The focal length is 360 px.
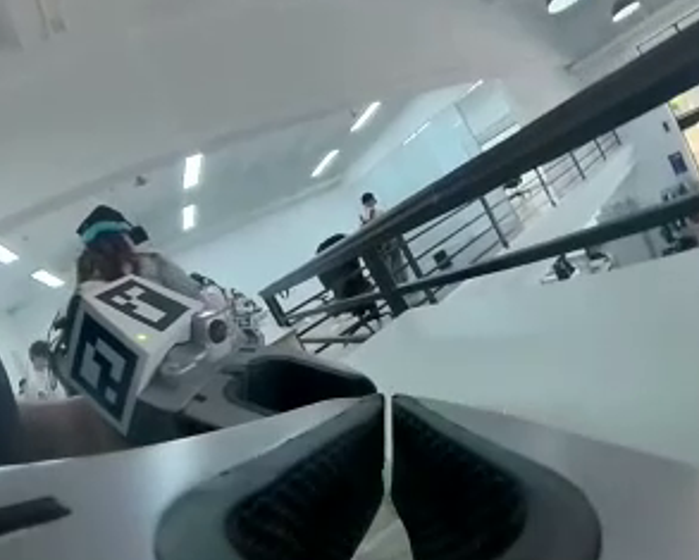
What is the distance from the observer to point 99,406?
197mm

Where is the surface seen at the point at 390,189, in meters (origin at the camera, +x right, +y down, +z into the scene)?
(0.689, -1.562, 6.042)

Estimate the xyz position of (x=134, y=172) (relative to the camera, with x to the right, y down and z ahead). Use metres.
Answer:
(-1.656, -0.766, 2.499)

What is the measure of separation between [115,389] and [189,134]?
2.942 meters

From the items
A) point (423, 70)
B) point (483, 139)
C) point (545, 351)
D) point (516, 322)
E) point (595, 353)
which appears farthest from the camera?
point (483, 139)

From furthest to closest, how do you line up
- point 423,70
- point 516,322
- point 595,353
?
point 423,70 → point 516,322 → point 595,353

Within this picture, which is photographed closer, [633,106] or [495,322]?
[633,106]

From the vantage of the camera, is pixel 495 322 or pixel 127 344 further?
pixel 495 322

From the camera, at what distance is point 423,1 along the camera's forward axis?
3.936 metres

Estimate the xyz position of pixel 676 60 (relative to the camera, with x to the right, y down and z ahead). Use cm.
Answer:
(43.7, -28.3, 31.0)

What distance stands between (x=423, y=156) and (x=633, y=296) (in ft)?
19.613

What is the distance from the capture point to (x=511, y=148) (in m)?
0.601

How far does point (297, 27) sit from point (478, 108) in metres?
3.771

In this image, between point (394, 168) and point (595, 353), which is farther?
point (394, 168)

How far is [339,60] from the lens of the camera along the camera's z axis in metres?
3.326

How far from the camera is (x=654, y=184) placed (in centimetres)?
535.4

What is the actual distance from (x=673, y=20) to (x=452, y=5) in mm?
4281

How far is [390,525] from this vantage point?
0.289 metres

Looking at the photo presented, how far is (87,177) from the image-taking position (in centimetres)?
224.6

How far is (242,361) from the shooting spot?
0.264 meters

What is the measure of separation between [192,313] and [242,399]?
0.230 feet

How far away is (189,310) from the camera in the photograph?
0.842 ft

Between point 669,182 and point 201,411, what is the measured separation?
808.7 centimetres
